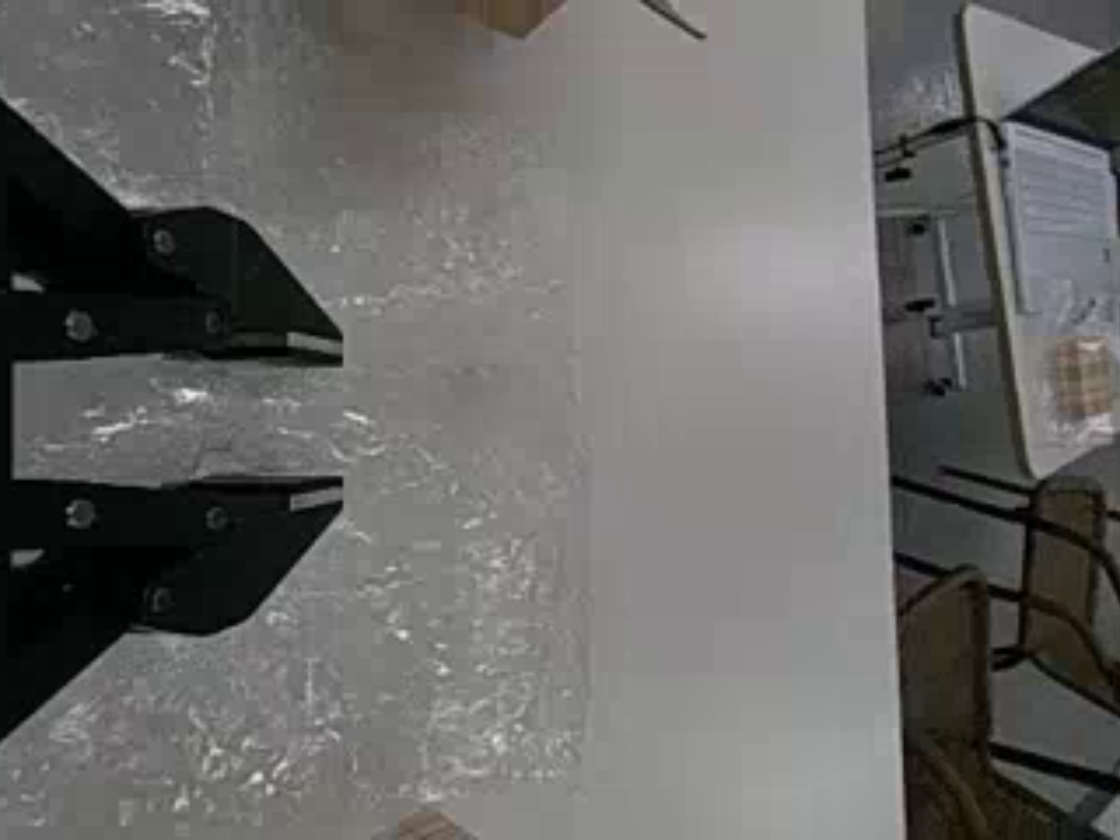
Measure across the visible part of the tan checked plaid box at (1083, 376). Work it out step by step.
True size ≈ 10.1 cm
Edge pixels: (1083, 341), (1083, 418)
Size in pixels = 418 - 341 = 77 px
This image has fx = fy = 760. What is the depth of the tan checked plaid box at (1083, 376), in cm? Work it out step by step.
Depth = focal length · true size / size in pixels = 760 · 10.1 / 77 = 99.7 cm
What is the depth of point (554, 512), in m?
0.344
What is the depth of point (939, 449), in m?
2.210
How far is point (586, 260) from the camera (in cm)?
36.6
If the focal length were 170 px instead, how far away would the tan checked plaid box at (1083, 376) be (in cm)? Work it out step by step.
Depth = focal length · true size / size in pixels = 170 · 10.1 / 77 = 22.3 cm
